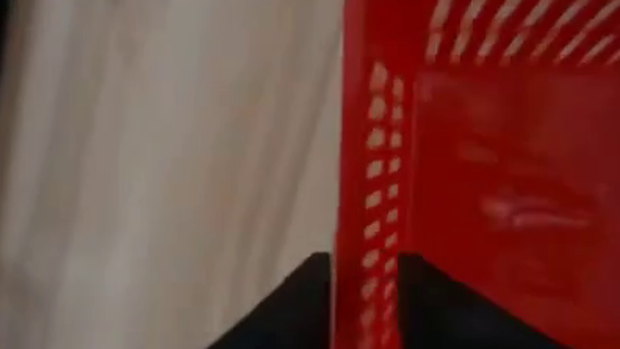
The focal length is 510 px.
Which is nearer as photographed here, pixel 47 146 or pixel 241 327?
pixel 241 327

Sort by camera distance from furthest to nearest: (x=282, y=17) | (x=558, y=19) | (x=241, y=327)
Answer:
(x=282, y=17)
(x=558, y=19)
(x=241, y=327)

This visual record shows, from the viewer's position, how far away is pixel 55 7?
258 millimetres

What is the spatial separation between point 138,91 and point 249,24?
0.064m

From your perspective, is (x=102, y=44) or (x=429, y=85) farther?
(x=102, y=44)

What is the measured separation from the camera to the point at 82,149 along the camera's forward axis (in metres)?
0.253

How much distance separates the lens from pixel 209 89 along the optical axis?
221 millimetres

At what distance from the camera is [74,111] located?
0.254 meters

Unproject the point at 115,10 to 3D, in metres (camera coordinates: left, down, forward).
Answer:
(0.091, -0.077, 0.242)

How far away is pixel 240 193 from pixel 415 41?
0.349 feet

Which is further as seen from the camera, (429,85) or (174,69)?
(174,69)

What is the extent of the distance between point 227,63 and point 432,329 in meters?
0.163

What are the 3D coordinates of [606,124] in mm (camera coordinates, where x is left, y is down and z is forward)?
(-91, -15, 153)

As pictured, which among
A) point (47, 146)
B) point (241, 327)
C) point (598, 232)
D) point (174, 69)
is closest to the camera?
point (241, 327)

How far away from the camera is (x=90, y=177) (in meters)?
0.251

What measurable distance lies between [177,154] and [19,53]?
11.4 centimetres

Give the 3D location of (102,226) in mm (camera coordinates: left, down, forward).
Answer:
(101, 25, 250)

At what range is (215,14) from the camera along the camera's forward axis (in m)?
0.219

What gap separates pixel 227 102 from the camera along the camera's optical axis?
21.7cm

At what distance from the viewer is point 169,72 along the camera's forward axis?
230 mm

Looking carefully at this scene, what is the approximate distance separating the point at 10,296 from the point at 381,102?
246 mm

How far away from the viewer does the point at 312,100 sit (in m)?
0.202

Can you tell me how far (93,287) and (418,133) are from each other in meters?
0.182
